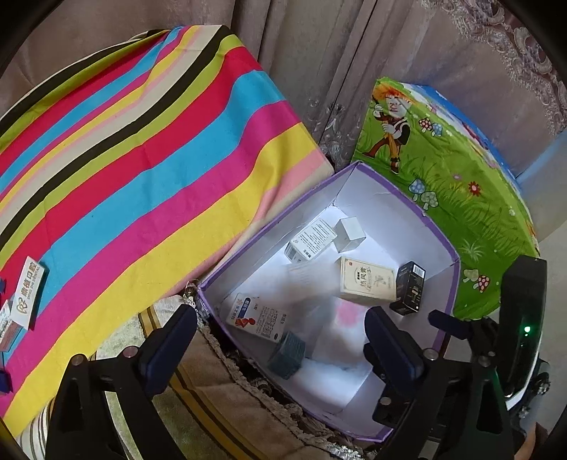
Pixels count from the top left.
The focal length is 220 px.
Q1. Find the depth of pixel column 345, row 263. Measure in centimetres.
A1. 28.1 centimetres

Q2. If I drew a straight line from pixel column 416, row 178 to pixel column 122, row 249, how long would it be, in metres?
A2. 0.620 metres

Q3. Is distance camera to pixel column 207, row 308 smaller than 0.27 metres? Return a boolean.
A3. True

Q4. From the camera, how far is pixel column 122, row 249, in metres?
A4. 0.176 metres

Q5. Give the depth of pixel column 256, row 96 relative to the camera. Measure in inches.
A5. 8.8 inches

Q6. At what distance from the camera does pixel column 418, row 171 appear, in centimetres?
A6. 45.7 centimetres

